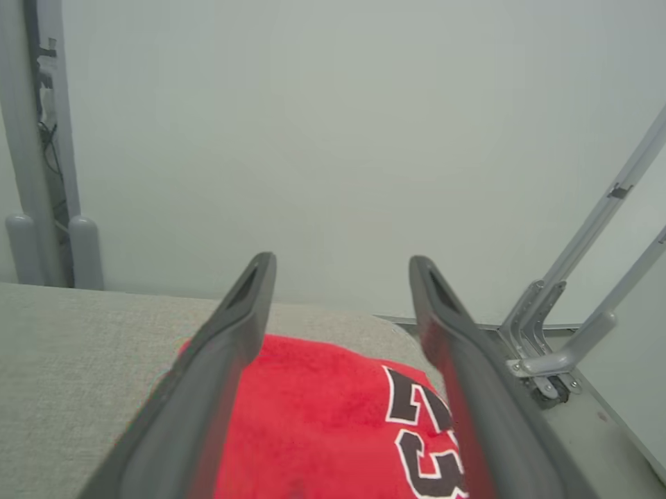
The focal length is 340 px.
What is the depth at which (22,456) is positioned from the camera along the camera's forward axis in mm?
163

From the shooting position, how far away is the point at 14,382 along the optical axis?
0.196 metres

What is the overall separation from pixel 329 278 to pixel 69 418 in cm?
50.9

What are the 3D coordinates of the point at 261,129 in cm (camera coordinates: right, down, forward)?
(-10.5, -17.6, 50.8)

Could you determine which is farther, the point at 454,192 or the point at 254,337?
the point at 454,192

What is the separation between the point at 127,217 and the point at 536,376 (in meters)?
0.882

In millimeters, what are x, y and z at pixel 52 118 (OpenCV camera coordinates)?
(-379, -177, 462)

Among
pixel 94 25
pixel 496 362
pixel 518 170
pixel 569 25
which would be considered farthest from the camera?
pixel 518 170

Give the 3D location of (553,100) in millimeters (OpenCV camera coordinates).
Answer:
(369, -251, 552)

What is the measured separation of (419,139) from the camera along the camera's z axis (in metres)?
0.553

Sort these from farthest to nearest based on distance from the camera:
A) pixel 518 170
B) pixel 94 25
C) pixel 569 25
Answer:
pixel 518 170, pixel 569 25, pixel 94 25

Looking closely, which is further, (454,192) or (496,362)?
(454,192)

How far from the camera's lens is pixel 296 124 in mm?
512

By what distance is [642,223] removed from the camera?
28.62 inches

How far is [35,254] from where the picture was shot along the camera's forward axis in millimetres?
535

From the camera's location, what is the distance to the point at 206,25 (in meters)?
0.434

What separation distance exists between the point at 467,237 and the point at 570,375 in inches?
18.04

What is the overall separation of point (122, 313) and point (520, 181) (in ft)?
2.167

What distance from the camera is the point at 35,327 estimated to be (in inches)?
9.33

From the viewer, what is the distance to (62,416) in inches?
7.35

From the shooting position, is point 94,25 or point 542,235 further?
point 542,235

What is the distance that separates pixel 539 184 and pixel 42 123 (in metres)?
0.815

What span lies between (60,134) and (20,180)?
3.81 inches
